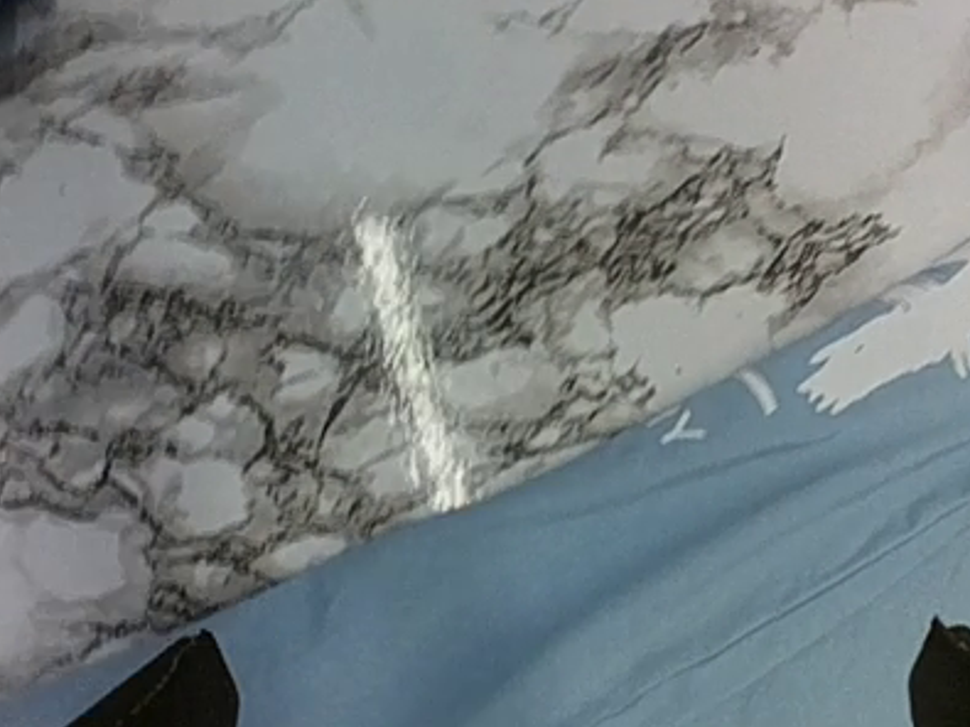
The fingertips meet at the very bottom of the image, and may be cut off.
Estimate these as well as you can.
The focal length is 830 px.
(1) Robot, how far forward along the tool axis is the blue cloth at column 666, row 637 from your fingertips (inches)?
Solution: around 4 in
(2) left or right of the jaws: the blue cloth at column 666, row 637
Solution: right
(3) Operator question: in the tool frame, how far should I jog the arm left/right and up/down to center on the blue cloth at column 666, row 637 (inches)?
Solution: right by 1 in and down by 4 in
